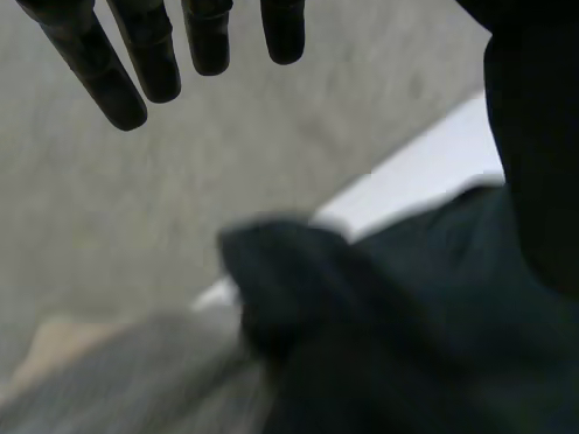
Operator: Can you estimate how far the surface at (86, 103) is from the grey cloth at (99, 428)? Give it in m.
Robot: approx. 0.425 m
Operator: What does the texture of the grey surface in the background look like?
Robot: It looks mottled, with faint uneven speckles.
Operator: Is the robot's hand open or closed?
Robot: The hand looks open, with its fingers apart from the dark part on the right.
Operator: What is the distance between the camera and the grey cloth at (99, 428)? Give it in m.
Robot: approx. 0.265 m
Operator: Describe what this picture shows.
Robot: Black robotic fingers hang over blurry dark and grey fabric, with a white strip and a grey surface behind.
